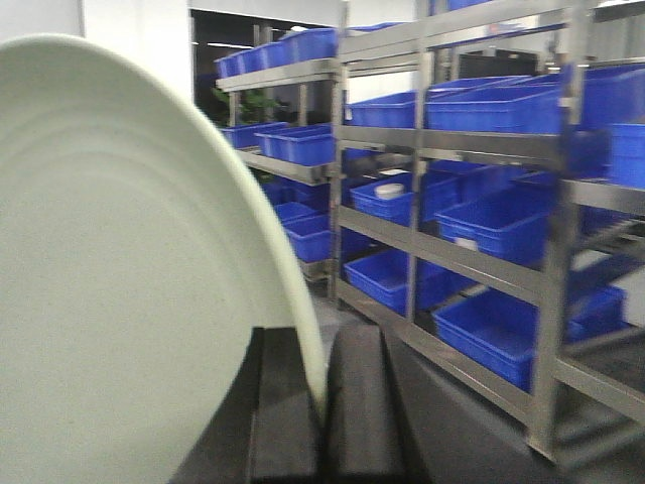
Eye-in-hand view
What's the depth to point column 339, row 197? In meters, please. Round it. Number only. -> 2.7
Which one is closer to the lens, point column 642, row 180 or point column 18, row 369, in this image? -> point column 18, row 369
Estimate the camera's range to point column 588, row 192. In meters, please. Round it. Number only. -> 1.3
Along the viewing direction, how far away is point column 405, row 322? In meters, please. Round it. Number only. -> 2.3
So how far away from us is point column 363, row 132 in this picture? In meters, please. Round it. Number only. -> 2.4
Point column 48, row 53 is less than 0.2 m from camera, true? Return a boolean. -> true
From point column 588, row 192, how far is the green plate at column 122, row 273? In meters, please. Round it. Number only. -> 1.4
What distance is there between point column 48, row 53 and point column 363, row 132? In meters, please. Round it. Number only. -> 2.3
